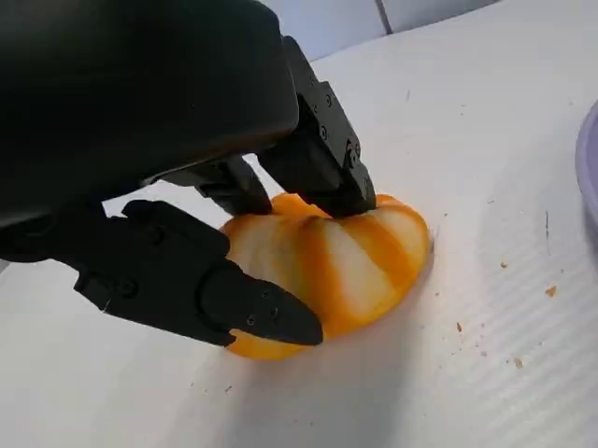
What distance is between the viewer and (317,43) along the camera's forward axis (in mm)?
443

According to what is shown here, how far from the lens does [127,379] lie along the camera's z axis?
8.07 inches

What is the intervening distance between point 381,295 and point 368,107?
19.5 cm

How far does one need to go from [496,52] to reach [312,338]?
251 millimetres

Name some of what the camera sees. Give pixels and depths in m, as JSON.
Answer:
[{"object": "orange-and-white striped bread", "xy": [346, 262], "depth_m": 0.141}]

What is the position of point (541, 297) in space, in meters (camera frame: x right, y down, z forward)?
(0.085, 0.026, 0.130)

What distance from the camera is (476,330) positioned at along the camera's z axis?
132mm

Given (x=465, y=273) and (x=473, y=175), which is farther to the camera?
(x=473, y=175)

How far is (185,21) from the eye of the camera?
0.209 ft

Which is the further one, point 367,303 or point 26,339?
point 26,339

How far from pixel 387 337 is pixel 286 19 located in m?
0.414

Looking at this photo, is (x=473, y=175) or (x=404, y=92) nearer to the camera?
(x=473, y=175)

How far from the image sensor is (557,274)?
0.133 meters

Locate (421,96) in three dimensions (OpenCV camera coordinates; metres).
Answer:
(0.086, -0.095, 0.268)

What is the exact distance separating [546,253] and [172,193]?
1.091 feet

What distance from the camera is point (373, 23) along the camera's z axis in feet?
1.315

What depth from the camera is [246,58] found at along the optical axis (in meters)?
0.073

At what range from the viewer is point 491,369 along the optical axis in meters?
0.121
